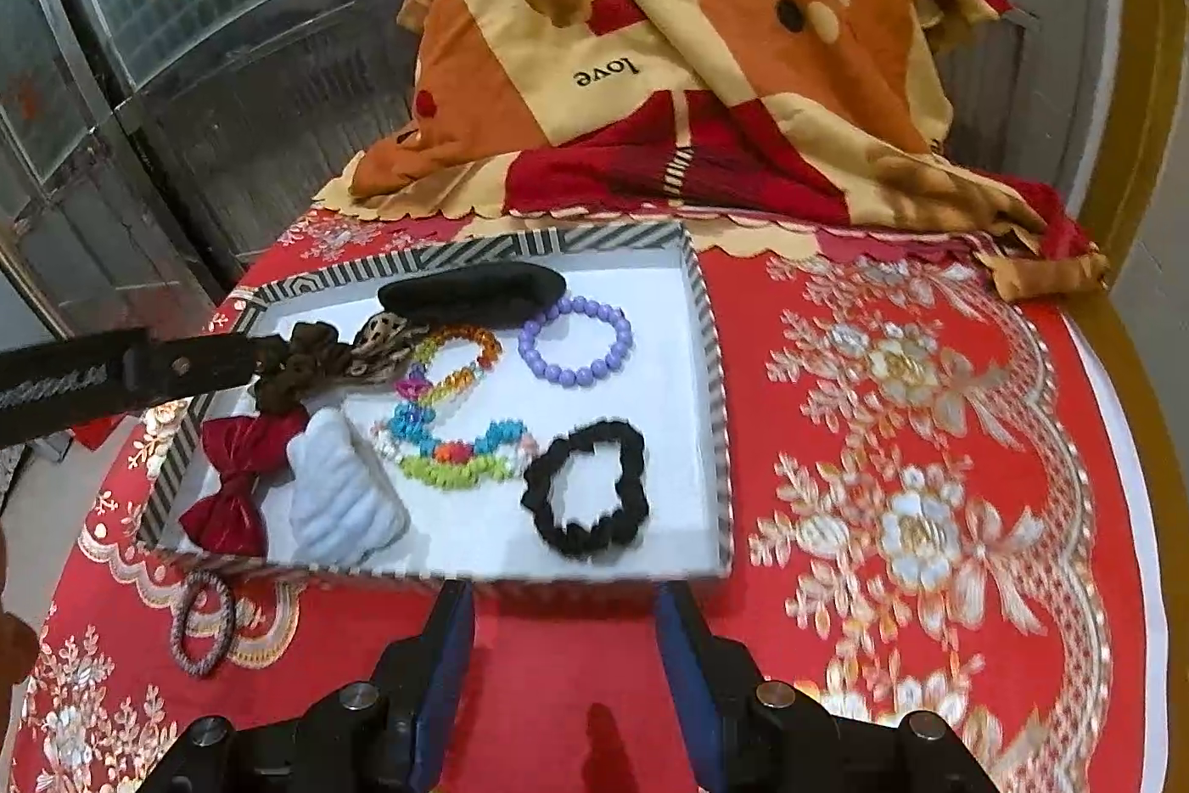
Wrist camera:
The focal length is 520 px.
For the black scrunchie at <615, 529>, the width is 5.4 centimetres.
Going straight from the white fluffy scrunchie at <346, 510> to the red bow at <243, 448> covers 11.4 centimetres.
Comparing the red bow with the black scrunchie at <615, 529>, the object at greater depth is the red bow.
